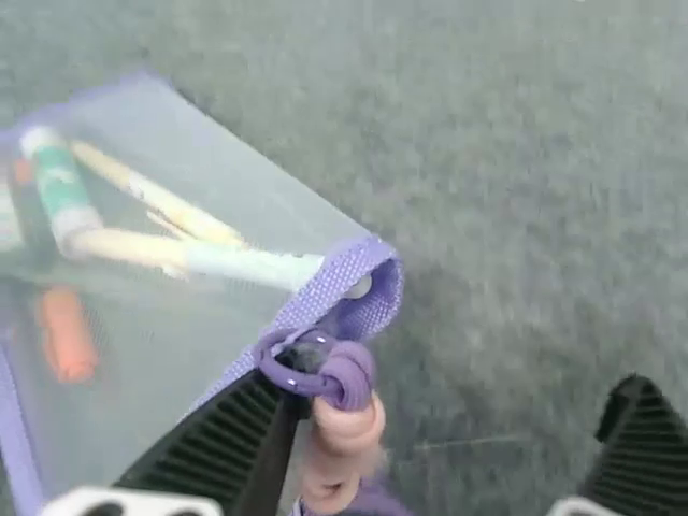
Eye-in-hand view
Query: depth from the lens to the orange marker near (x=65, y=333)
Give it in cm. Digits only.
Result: 18
